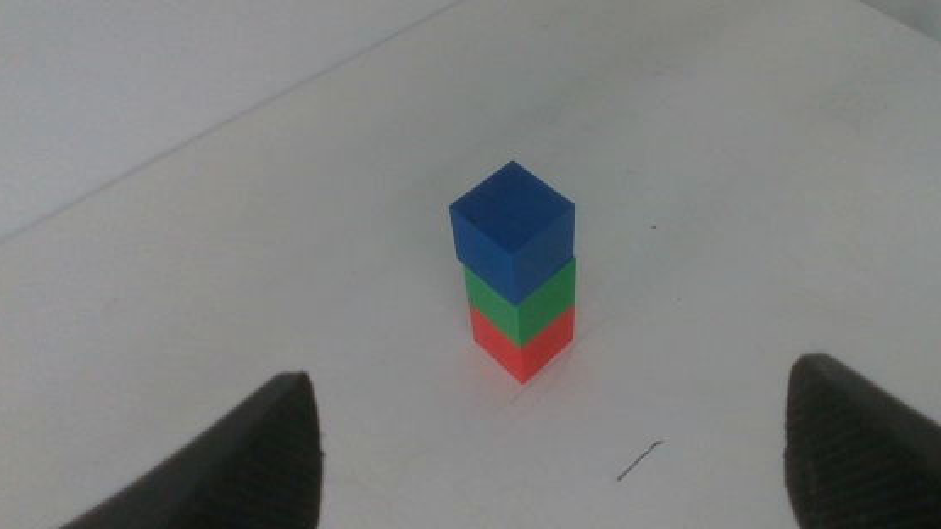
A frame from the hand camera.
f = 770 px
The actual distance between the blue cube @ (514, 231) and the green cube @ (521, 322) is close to 7 cm.
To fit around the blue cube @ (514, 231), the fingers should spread 7 cm.
